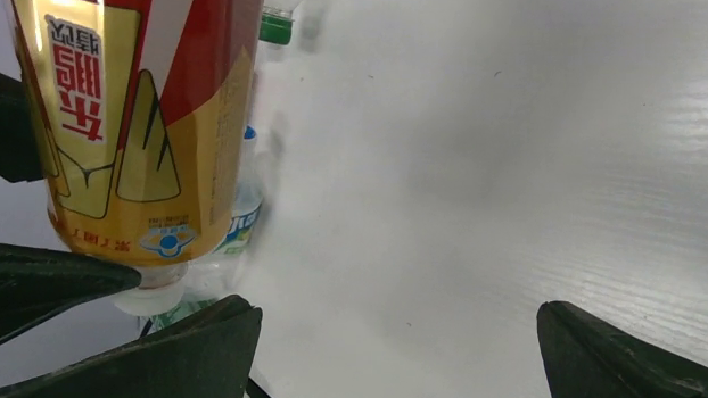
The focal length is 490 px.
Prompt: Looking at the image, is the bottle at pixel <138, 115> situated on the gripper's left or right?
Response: left

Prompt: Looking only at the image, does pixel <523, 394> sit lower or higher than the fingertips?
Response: lower

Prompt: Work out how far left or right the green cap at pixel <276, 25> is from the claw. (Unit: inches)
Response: 3.7 inches to the left

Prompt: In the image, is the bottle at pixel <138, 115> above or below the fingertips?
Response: above

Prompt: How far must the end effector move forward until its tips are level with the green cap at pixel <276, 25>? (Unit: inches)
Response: around 10.7 inches

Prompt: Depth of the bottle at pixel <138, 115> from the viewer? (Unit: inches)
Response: around 5.7 inches

